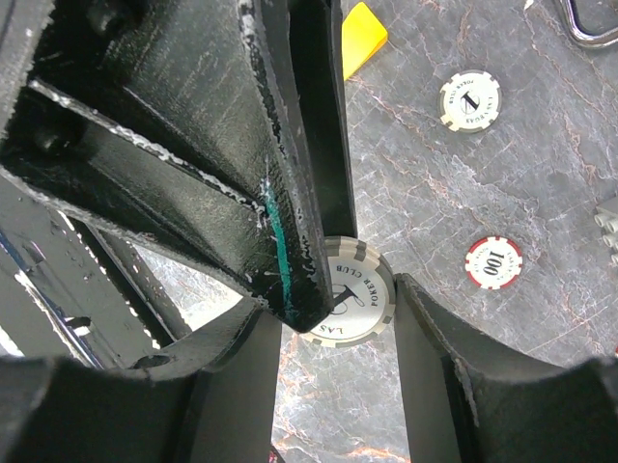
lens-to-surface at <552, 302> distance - 11.5 in
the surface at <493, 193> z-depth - 11.1 in
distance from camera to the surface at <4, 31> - 2.9 in
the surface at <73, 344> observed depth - 14.5 in
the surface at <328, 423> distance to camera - 13.9 in
